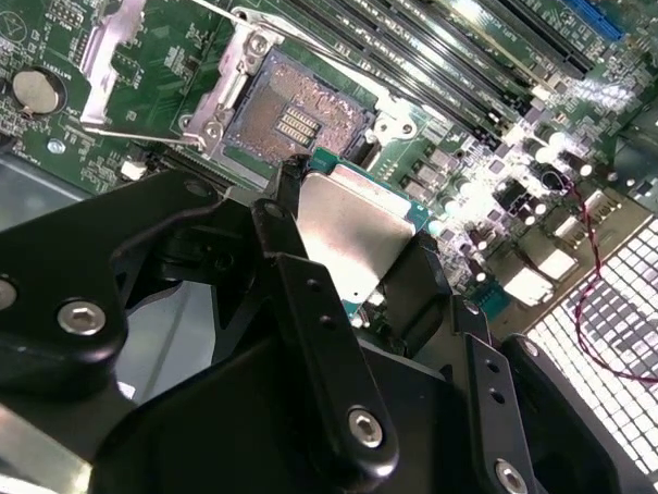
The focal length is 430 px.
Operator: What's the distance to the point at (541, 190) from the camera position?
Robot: 0.238m
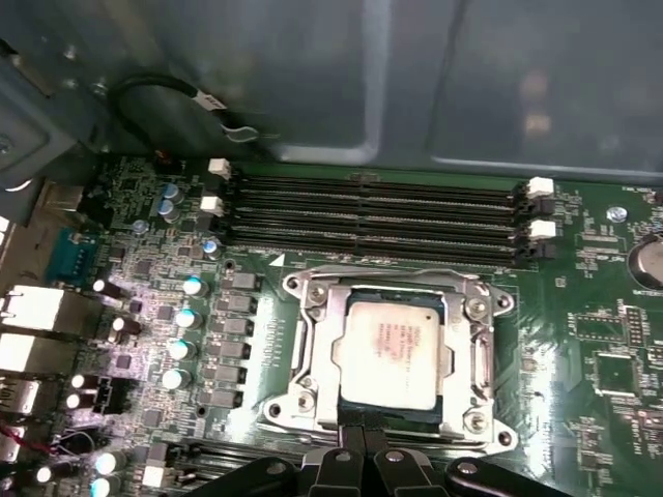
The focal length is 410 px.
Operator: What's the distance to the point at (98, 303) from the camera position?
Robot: 0.194m
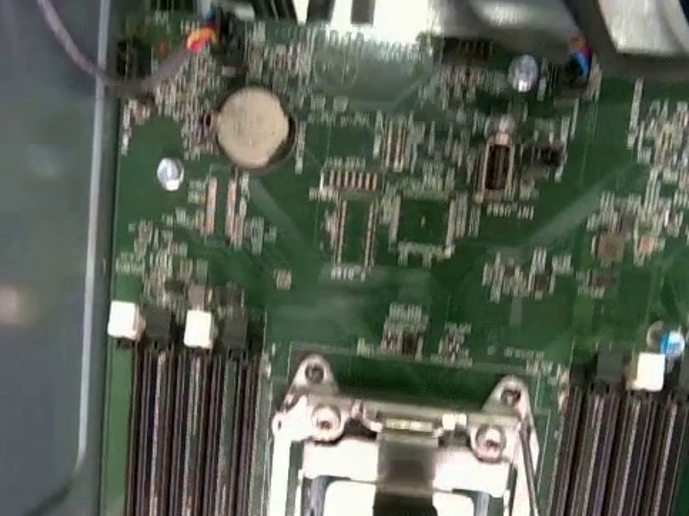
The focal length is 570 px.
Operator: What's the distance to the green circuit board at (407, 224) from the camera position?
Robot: 0.158m
